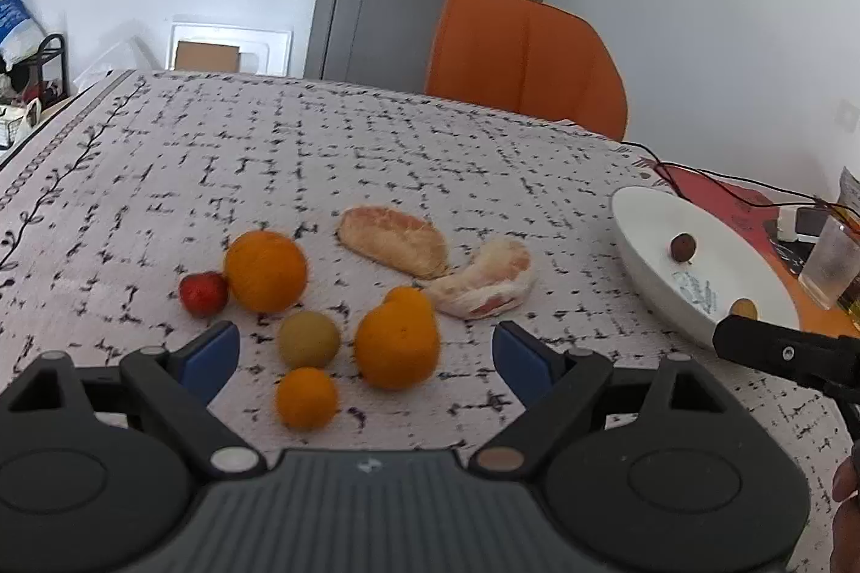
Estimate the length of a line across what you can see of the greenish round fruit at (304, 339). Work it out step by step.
True size: about 2.8 cm
Edges: (276, 340), (341, 338)
Size in the image = sqrt((341 - 276)^2 + (340 - 338)^2) = 65 px
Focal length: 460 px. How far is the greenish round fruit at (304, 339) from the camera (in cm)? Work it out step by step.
Distance from the camera = focal length * true size / size in the image = 460 * 2.8 / 65 = 19.8 cm
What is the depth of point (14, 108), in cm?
115.2
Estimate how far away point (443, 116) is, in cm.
50.1
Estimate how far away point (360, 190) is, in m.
0.32
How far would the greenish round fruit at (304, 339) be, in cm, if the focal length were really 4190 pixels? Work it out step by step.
Distance from the camera = focal length * true size / size in the image = 4190 * 2.8 / 65 = 180.5 cm
